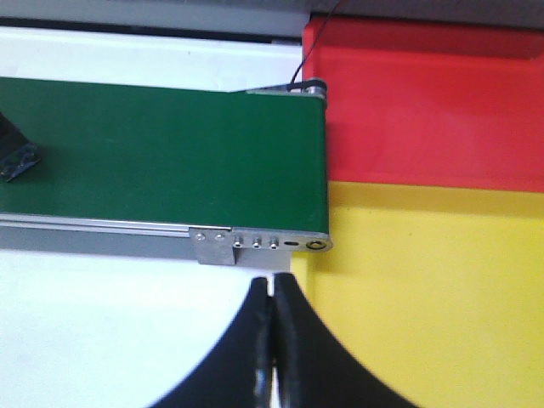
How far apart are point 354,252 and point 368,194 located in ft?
0.194

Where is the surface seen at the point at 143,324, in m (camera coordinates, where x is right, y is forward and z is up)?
(-0.107, 0.357, -0.110)

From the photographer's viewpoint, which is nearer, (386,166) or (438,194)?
(438,194)

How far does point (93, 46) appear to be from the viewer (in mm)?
539

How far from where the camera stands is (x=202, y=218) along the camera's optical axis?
332mm

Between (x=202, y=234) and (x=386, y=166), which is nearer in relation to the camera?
(x=202, y=234)

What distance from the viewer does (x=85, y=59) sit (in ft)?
1.725

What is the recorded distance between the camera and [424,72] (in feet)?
1.737

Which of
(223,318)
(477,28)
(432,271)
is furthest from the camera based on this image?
(477,28)

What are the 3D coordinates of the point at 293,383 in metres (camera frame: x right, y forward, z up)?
(0.004, 0.068, -0.031)

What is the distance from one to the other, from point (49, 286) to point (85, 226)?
3.22 inches

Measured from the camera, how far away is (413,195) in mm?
405

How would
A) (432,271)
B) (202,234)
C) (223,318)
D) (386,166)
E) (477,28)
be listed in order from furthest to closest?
(477,28), (386,166), (432,271), (223,318), (202,234)

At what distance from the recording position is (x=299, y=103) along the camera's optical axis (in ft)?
1.311

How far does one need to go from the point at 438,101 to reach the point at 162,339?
0.400 m

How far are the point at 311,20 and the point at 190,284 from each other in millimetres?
358

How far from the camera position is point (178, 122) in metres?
0.384

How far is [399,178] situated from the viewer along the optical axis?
402 mm

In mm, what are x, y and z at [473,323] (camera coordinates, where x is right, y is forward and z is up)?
(174, 360, -110)

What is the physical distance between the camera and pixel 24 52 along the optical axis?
530 millimetres

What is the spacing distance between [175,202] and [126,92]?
13.6cm

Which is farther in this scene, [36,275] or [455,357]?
[36,275]

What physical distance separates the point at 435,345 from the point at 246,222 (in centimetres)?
18.7
